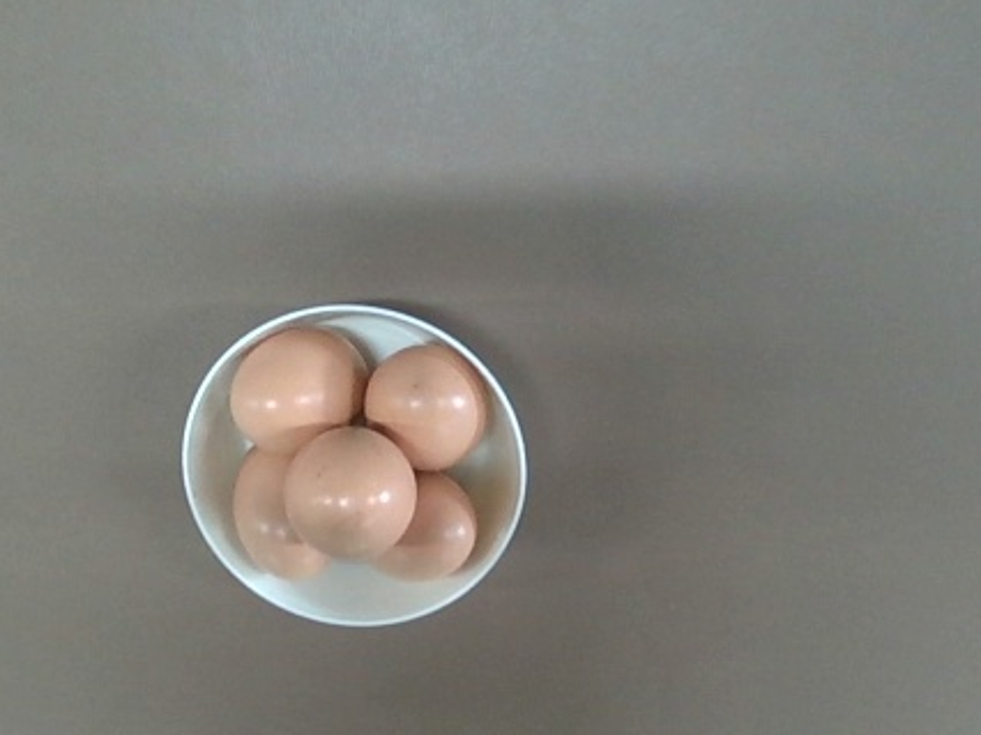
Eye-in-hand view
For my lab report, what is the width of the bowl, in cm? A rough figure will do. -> Around 12 cm
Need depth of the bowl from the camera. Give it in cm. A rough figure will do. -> Around 32 cm
